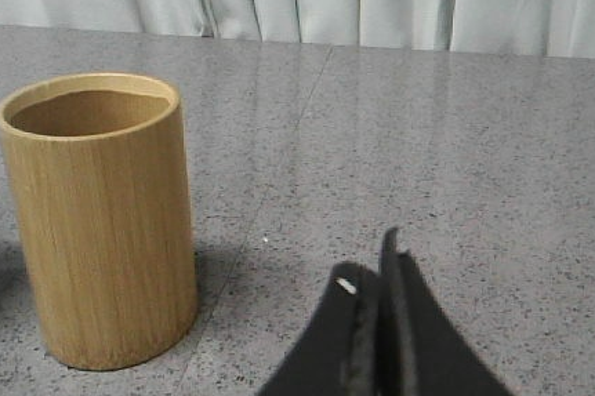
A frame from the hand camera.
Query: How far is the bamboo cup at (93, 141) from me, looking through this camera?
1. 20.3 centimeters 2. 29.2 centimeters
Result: 2
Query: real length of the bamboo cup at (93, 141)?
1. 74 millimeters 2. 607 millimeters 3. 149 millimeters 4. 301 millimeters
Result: 3
